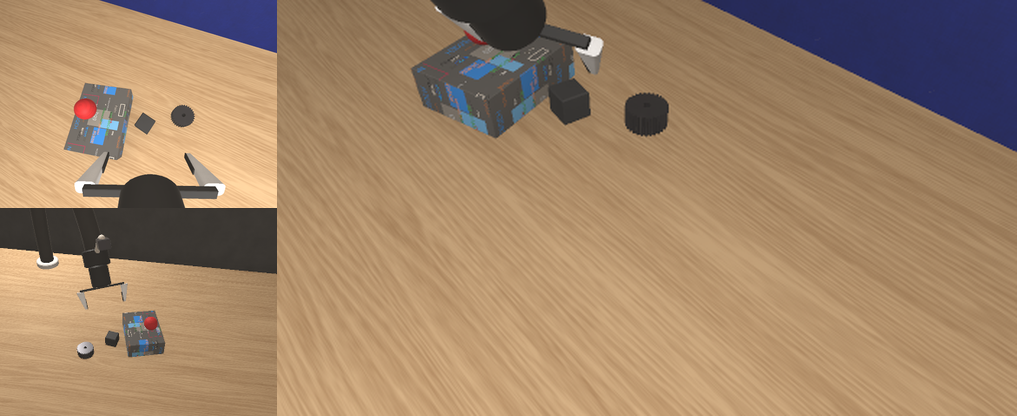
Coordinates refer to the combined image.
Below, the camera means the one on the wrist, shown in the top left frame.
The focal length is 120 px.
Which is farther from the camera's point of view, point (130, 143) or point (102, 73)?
point (102, 73)

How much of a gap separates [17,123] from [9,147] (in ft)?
0.18

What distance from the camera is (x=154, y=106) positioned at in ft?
0.98

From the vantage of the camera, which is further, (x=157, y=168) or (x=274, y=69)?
(x=274, y=69)

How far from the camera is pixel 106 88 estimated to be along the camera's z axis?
0.869ft

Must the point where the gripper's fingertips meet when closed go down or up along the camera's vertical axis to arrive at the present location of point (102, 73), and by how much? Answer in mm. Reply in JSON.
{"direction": "up", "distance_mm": 151}

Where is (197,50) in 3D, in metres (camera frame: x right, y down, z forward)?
(0.162, -0.146, 0.336)

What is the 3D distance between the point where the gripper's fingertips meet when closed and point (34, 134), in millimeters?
288

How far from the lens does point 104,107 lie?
25.2 centimetres

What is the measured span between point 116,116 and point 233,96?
279mm

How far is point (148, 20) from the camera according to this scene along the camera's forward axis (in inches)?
14.83

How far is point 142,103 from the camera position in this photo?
30.2cm

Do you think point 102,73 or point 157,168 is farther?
point 102,73

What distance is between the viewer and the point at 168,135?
10.89 inches

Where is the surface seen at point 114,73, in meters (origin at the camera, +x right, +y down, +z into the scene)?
(-0.065, -0.082, 0.330)

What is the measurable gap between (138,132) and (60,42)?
356 millimetres

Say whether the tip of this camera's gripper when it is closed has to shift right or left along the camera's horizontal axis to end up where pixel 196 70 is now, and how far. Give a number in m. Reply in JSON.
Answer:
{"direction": "right", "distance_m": 0.140}

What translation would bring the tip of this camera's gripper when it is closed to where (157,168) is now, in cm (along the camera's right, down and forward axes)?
(3.0, 6.5, 8.8)

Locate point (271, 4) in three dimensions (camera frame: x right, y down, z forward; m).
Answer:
(0.416, -0.312, 0.384)

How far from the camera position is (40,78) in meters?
0.34

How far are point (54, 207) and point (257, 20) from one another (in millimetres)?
799

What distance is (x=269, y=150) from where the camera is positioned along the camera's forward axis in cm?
25.6

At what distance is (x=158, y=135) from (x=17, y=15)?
601 millimetres

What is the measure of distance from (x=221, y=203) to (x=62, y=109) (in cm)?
40.0

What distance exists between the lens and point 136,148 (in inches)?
10.71
